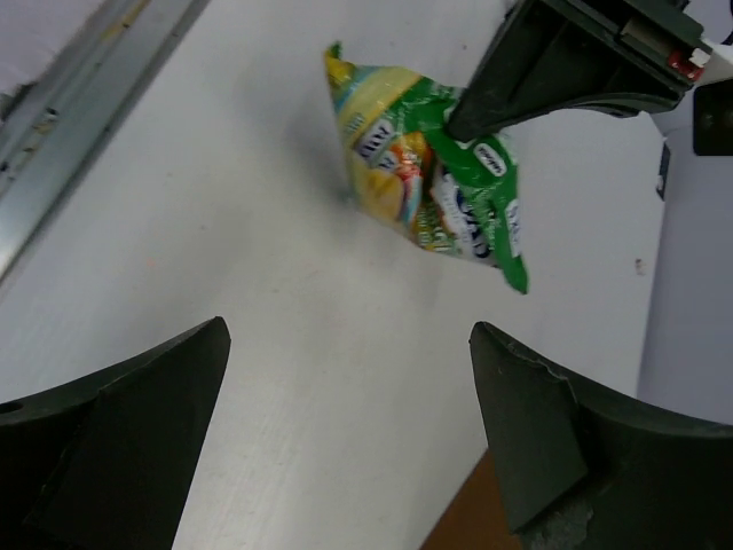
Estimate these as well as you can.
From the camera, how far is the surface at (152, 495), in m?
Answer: 0.099
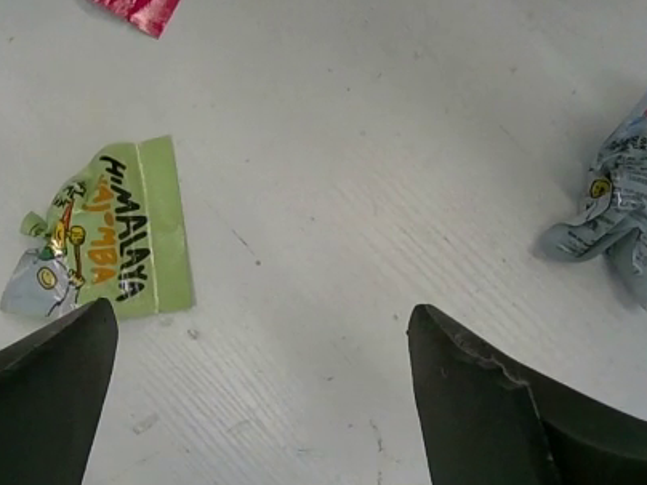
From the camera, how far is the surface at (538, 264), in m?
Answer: 0.306
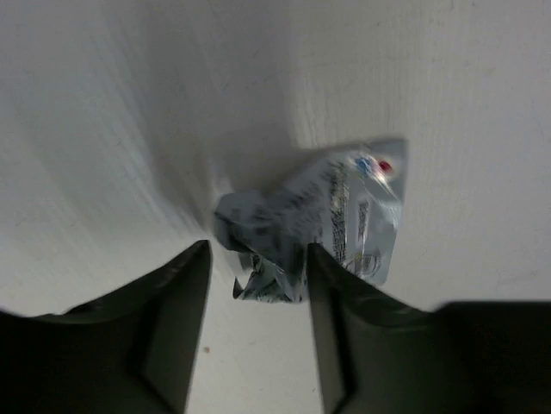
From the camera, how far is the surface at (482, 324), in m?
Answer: 0.032
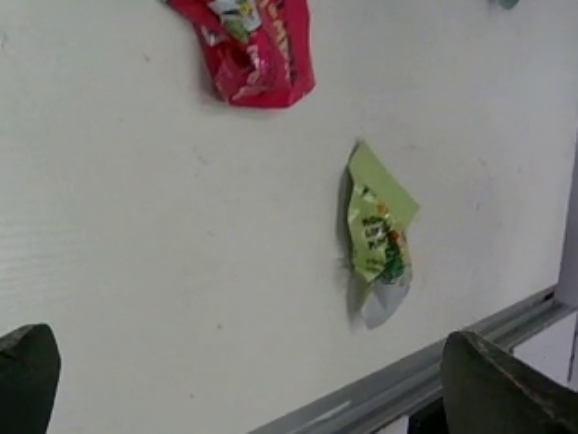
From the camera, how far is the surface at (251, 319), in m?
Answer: 0.382
